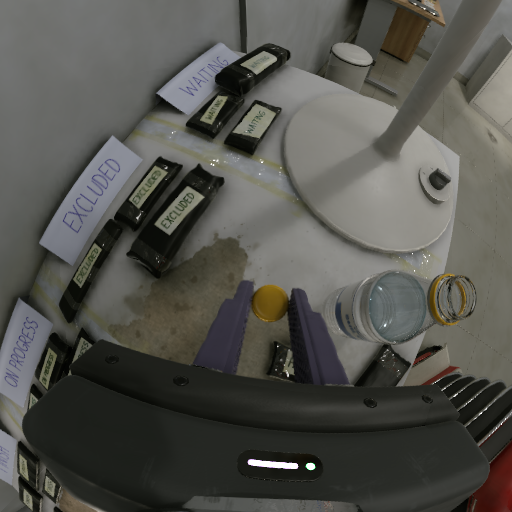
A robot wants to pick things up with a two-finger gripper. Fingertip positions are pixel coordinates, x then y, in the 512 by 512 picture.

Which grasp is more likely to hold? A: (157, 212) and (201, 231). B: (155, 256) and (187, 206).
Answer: A

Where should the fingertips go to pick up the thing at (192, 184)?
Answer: [[159, 204], [202, 237]]

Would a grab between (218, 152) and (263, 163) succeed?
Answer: No

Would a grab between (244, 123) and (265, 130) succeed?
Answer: No

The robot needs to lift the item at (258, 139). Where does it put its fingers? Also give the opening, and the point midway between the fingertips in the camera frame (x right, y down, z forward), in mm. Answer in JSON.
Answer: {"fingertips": [[235, 120], [274, 134]], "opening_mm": 73, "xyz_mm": [-2, -215, 379]}

